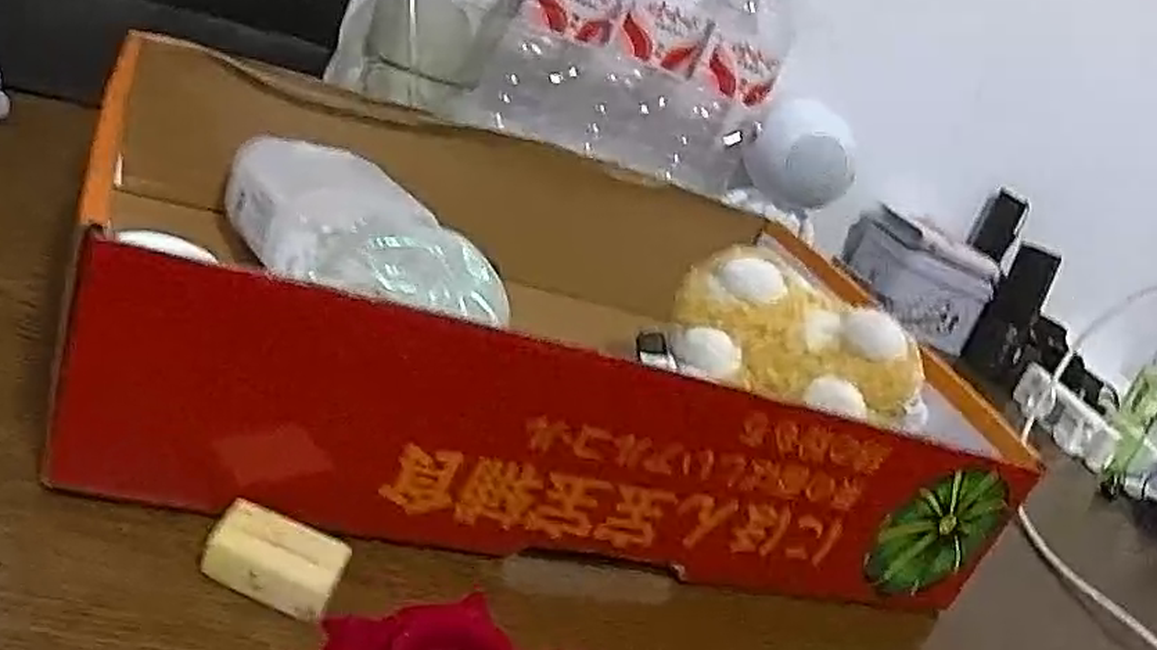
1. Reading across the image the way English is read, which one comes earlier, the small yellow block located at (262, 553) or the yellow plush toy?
the small yellow block
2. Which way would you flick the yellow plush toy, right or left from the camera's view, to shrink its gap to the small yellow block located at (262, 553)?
left
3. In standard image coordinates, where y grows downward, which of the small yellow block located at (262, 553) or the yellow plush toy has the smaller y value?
the yellow plush toy
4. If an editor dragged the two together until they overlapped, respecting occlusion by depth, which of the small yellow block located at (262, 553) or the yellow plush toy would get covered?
the yellow plush toy
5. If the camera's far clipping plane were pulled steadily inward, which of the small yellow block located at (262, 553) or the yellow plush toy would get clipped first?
the yellow plush toy
